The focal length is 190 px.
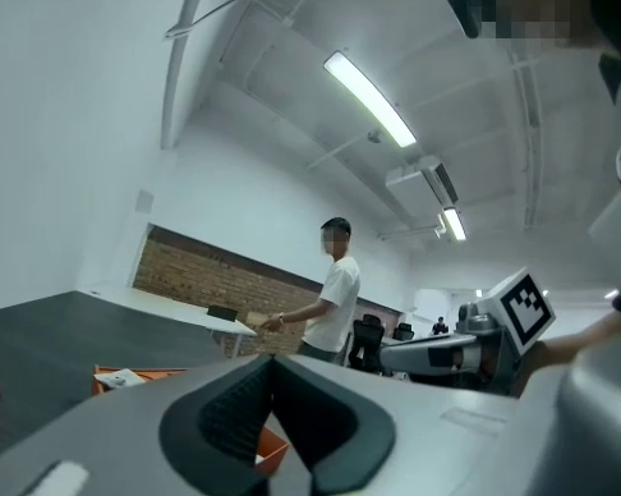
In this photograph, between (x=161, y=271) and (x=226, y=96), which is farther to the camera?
(x=226, y=96)

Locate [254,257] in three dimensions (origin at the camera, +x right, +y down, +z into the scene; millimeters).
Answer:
(-596, 100, 2018)

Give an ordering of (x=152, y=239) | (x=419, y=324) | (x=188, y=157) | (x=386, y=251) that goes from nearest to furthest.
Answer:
(x=152, y=239)
(x=188, y=157)
(x=386, y=251)
(x=419, y=324)

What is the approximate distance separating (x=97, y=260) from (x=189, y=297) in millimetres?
987

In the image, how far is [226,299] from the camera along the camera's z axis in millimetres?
1867

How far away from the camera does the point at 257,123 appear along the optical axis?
2072 mm

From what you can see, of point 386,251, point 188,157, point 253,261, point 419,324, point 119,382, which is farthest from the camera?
point 419,324

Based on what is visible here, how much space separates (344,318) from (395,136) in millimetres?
1727

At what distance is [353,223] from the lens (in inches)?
126.05

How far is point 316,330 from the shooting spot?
114.7cm

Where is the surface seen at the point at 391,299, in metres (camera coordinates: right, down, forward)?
(1.703, 1.040, 3.897)

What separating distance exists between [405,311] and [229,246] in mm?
4278

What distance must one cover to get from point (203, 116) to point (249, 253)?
1655 mm

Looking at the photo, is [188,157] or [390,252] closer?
[188,157]

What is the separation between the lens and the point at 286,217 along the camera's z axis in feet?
7.671

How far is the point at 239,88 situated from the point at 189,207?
136.4 centimetres

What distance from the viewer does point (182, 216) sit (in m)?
1.550

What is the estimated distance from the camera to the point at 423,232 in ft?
10.476

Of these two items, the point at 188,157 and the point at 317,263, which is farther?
the point at 317,263

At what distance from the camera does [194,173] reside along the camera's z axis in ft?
5.420

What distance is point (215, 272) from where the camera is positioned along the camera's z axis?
5.950 feet

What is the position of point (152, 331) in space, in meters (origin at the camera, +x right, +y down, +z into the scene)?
(-0.607, 0.329, 0.555)

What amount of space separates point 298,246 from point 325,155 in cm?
118.1
